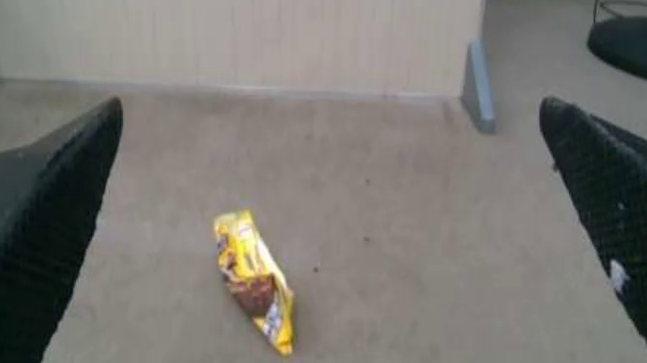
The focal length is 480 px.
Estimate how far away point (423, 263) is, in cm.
69.8
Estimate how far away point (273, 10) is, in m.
1.122
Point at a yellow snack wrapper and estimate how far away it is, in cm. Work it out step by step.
Position in the image: (253, 275)
Endpoints: (221, 216), (292, 351)
Size in pixels = sqrt((292 - 221)^2 + (351 - 216)^2) = 153 px
Real size ≈ 18.9 cm
Distance from the camera = focal length * real size / size in pixels = 480 * 18.9 / 153 = 59.3 cm
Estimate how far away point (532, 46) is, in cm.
144.6
